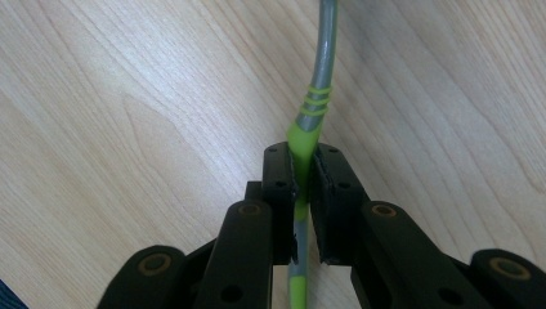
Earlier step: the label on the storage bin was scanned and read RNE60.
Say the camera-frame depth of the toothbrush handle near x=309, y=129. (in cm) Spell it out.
nine centimetres
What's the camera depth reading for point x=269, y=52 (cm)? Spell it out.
twelve centimetres
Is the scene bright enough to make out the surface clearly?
Yes, it is well lit.
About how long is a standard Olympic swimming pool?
A standard Olympic swimming pool is 50 metres long.
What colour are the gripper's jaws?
The gripper's jaws are black.
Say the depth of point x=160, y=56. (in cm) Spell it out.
twelve centimetres
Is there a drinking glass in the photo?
No, there isn't.
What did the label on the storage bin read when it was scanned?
The storage bin's label read RNE60.
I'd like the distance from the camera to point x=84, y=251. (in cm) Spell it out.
fifteen centimetres
